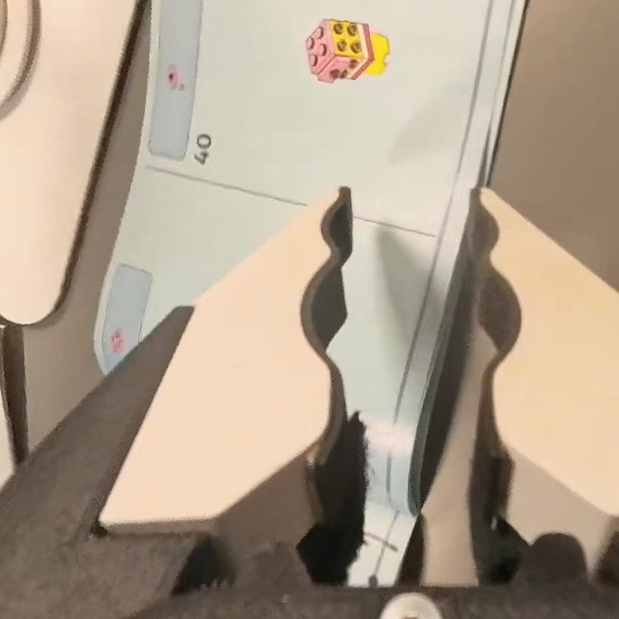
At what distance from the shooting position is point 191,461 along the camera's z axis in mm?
76

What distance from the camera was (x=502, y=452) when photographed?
0.229 ft

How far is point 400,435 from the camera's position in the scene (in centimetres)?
16.7

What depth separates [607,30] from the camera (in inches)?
4.78

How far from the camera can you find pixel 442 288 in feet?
0.509

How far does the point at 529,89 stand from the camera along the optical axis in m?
0.135

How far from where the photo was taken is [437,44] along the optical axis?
0.477 ft
